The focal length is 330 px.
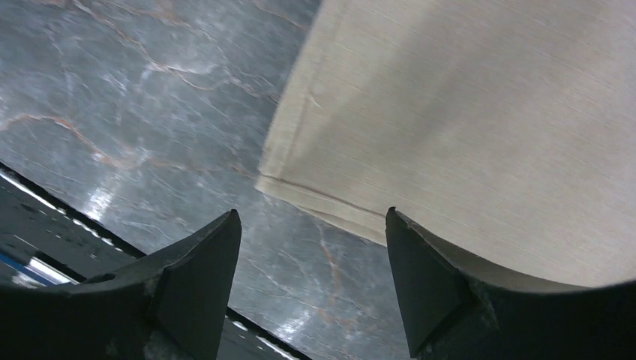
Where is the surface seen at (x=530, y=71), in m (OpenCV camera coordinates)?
(0.107, -0.055, 0.160)

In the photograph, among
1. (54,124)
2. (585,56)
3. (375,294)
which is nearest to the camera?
(585,56)

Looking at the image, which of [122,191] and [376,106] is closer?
[376,106]

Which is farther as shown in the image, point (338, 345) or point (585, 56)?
point (338, 345)

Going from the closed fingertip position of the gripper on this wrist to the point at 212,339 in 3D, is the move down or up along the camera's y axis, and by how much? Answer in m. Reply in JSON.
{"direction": "down", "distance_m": 0.038}

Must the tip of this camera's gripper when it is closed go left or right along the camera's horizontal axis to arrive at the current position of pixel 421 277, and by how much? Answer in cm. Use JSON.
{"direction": "right", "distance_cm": 3.5}

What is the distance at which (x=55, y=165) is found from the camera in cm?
19.2

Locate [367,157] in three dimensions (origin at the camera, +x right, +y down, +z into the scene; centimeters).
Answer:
(2.8, -1.3, 18.2)

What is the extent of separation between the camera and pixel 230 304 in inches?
9.09

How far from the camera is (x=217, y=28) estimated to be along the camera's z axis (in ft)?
0.519

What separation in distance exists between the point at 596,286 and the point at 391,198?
6.37 inches

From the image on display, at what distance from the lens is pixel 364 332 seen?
237 millimetres

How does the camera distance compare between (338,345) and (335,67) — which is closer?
(335,67)

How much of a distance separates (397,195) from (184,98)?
5.14 inches

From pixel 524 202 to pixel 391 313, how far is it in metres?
0.114

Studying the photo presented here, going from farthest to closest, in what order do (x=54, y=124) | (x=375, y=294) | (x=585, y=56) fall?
(x=375, y=294), (x=54, y=124), (x=585, y=56)

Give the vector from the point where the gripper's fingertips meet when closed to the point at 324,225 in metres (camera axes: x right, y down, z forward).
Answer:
(0.007, 0.011, 0.052)

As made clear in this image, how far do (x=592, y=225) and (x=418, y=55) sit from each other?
0.150m

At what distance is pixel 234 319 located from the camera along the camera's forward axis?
0.237m

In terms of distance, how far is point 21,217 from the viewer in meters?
0.207

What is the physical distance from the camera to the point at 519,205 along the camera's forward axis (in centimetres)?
19.1

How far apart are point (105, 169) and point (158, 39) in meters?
0.085

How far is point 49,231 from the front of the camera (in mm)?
210

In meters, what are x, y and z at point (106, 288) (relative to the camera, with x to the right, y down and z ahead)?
(-0.040, 0.020, 0.061)

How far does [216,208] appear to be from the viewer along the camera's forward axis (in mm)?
199

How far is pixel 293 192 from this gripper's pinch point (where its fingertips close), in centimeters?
4.6

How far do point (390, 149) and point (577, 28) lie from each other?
0.103 metres
